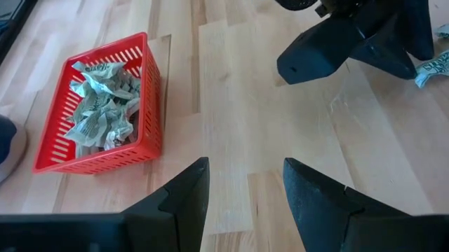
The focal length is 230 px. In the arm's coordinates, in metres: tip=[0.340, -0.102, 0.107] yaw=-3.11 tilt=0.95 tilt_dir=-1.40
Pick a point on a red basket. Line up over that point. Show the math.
Red basket: pixel (128, 50)
Spot straight below the gripper: (262, 215)
Error right in the picture ≈ -0.140 m
Error up in the picture ≈ 0.187 m
Picture right, in the arm's axes = (cos(yaw), sin(yaw)) = (cos(-3.11), sin(-3.11)) = (-1.000, -0.032)
Picture up, in the arm's axes = (-sin(yaw), cos(yaw)) = (0.032, -1.000)
Move = error right * picture right + error up * picture up = -0.140 * (-1.000, -0.032) + 0.187 * (0.032, -1.000) = (0.146, -0.183) m
New position = tip + move = (0.340, -0.102) + (0.146, -0.183) = (0.486, -0.285) m
Distance to move = sqrt(0.146^2 + (-0.183)^2) = 0.234 m
Lined up before moving (within 0.02 m)? 0.234 >= 0.02, so no
